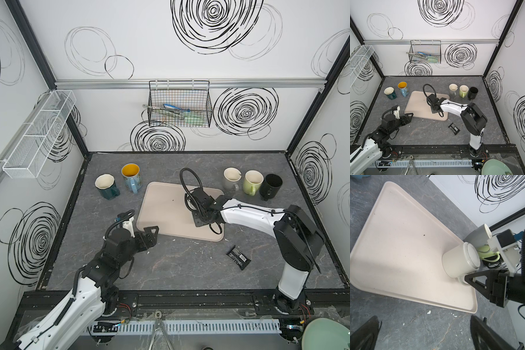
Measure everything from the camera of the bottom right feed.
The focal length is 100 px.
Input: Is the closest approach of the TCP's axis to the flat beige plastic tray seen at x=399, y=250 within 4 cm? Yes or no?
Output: No.
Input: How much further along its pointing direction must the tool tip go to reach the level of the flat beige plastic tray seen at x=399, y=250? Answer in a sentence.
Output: The remaining forward travel before the fingers are even with the flat beige plastic tray seen at x=399, y=250 is 14.7 cm.
